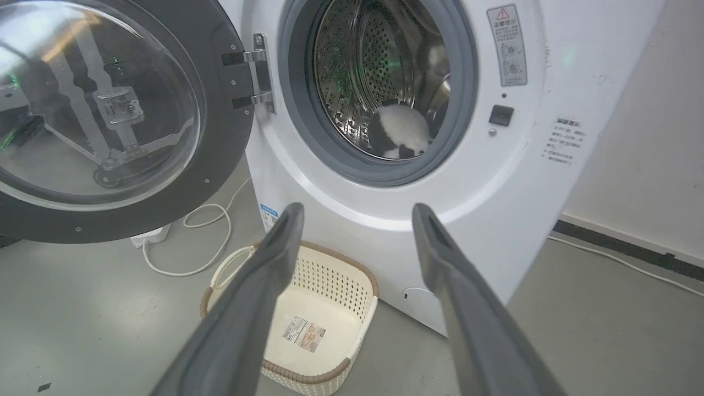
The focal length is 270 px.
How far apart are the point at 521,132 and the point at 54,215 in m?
0.65

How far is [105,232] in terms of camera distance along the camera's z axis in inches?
17.28

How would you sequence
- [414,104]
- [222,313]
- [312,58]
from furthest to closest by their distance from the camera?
[414,104] → [312,58] → [222,313]

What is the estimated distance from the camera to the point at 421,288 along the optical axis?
20.23 inches

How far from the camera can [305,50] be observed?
18.67 inches

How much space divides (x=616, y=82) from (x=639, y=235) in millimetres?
758

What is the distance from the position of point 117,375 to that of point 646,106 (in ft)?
4.20

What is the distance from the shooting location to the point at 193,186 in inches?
19.44

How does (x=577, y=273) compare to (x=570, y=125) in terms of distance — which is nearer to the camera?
(x=570, y=125)

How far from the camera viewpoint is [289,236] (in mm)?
90

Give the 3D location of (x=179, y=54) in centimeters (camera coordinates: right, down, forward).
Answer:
(-24.1, -20.0, 36.9)

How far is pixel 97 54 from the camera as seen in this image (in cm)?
31.3

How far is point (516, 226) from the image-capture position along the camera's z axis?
1.130ft

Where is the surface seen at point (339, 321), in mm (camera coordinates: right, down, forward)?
(-24, 279, 597)

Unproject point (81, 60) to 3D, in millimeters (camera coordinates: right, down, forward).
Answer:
(-327, -166, 308)

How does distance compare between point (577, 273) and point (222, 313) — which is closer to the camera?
point (222, 313)

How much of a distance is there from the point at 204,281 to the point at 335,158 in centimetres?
49.3

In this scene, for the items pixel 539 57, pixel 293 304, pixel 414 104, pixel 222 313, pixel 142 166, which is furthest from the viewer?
pixel 414 104

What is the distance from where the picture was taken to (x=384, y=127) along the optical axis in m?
0.64

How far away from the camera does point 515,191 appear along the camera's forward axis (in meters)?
0.32

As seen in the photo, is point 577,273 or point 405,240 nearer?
point 405,240

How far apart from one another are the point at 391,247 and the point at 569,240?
2.133ft
